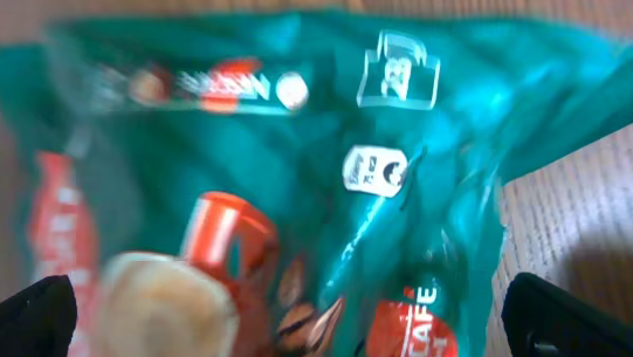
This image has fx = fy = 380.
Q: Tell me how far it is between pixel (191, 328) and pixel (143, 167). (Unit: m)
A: 0.045 meters
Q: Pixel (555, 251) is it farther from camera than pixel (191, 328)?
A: Yes
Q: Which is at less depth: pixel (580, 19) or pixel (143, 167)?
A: Pixel (143, 167)
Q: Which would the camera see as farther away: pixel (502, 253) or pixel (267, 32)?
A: Pixel (502, 253)
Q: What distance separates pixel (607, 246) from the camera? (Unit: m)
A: 0.155 meters
